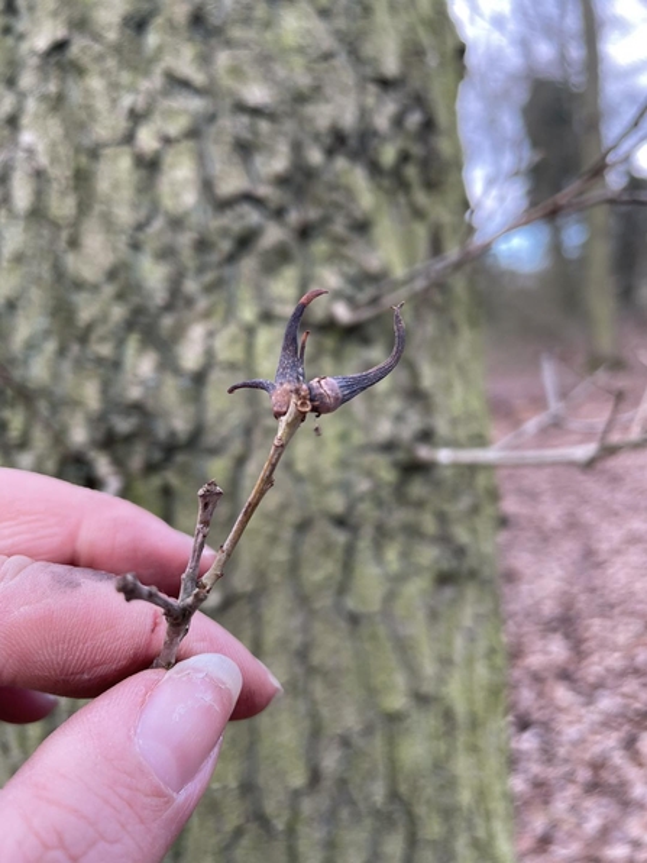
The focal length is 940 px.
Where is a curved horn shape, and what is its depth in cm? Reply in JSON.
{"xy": [356, 382], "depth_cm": 11.7}
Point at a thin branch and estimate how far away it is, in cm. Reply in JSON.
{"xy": [227, 548], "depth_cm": 11.9}
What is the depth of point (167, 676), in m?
0.162
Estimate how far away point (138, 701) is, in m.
0.160
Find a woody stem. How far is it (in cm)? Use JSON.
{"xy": [255, 494], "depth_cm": 11.6}
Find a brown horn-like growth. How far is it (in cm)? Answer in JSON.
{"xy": [322, 385], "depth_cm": 11.6}
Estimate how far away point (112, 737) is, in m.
0.158
